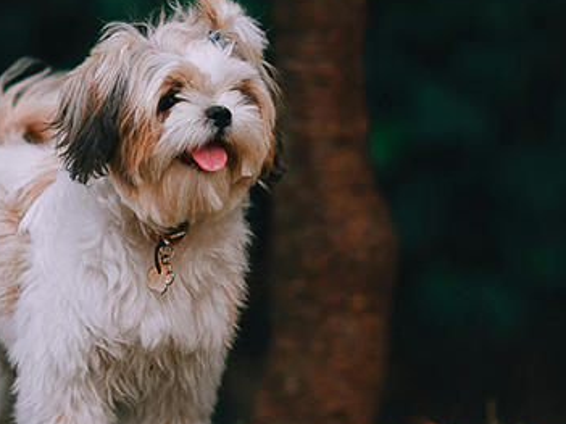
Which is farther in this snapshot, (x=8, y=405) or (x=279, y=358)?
(x=279, y=358)

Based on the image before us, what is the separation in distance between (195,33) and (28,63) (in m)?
1.91

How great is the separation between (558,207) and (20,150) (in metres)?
3.66

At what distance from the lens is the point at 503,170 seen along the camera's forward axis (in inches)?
342

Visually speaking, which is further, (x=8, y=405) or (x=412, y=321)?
(x=412, y=321)

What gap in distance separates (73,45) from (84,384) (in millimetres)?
3932

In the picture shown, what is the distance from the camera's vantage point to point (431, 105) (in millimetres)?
8400

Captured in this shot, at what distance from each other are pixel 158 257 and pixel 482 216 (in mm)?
4235

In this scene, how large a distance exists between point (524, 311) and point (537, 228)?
62 cm

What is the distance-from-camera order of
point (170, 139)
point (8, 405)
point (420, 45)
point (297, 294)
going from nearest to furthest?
point (170, 139) < point (8, 405) < point (297, 294) < point (420, 45)

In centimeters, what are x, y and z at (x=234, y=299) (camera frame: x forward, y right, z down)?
(517, -16, 29)

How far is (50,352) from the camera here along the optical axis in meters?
4.91

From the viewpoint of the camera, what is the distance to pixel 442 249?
8.97 metres

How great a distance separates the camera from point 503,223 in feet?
29.2

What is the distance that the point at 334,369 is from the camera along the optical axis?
23.7ft

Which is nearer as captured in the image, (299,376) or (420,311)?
(299,376)

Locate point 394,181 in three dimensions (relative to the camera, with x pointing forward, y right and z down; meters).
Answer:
(8.81, 0.61, -0.17)

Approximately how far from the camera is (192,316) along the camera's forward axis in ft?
16.4

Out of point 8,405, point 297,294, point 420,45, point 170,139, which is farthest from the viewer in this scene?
point 420,45

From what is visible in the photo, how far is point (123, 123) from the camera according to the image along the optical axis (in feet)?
15.7

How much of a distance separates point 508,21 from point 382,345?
83.2 inches

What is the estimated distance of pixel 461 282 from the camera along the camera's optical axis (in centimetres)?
885

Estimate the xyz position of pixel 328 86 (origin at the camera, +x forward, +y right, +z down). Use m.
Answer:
(7.15, 0.20, -0.57)
